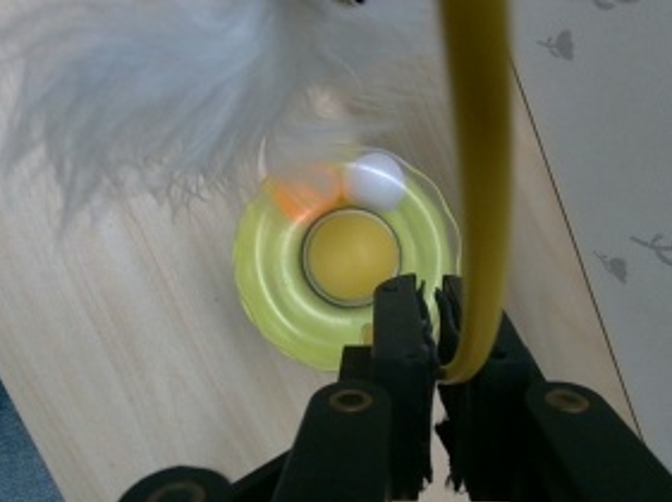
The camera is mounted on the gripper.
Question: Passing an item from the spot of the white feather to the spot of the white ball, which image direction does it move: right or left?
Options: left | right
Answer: right

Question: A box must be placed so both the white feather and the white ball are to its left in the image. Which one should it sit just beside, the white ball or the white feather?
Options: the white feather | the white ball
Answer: the white ball

